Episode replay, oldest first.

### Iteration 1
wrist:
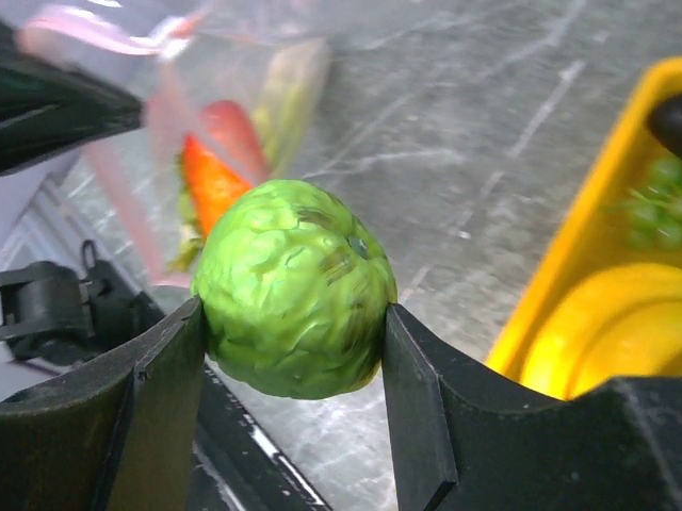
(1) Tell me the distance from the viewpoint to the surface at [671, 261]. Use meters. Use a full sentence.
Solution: The estimated depth of the surface at [671, 261] from the camera is 0.327 m.
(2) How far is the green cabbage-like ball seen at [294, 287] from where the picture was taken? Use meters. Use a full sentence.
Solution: The green cabbage-like ball seen at [294, 287] appears at a camera distance of 0.124 m.
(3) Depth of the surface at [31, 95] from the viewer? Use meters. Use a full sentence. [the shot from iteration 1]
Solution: The camera is separated from the surface at [31, 95] by 0.201 m.
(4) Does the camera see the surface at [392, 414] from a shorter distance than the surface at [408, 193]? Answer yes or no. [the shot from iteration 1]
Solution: Yes.

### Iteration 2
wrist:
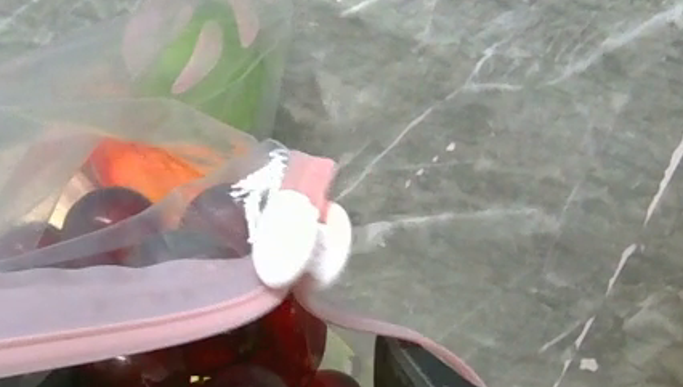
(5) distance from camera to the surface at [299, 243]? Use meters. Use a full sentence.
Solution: The depth of the surface at [299, 243] is 0.112 m.
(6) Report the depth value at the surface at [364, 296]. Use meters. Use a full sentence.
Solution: The range from the camera to the surface at [364, 296] is 0.358 m.
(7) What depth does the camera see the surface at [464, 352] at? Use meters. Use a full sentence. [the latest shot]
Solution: Judging by eye, the surface at [464, 352] is 0.345 m from the camera.
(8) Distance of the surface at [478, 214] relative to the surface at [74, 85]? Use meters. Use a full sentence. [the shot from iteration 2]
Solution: The real-world distance between the surface at [74, 85] and the surface at [478, 214] is approximately 0.249 m.
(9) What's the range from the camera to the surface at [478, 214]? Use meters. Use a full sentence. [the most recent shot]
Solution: Judging by eye, the surface at [478, 214] is 0.366 m from the camera.
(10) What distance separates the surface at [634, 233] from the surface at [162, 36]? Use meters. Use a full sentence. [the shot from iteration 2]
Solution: The distance from the surface at [634, 233] to the surface at [162, 36] is 0.281 m.
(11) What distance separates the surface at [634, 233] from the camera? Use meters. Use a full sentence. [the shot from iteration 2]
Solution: The surface at [634, 233] sits 0.355 m from the camera.
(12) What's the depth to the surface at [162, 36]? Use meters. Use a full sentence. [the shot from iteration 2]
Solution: Measured from the camera, the surface at [162, 36] is 0.417 m away.
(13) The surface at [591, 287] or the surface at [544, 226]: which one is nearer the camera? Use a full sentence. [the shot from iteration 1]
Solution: For the surface at [591, 287] versus the surface at [544, 226], closer to the camera is the surface at [591, 287].
